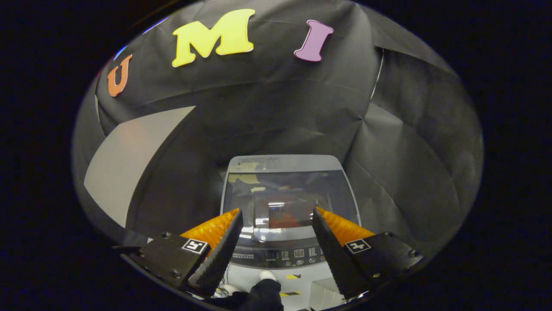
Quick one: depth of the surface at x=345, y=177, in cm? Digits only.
37.5

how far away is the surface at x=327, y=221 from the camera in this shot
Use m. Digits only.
0.115

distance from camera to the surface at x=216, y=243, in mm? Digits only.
77

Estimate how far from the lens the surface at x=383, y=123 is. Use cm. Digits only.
49.1

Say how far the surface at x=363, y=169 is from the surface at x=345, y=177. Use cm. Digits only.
37.5

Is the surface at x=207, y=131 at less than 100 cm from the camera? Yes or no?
Yes

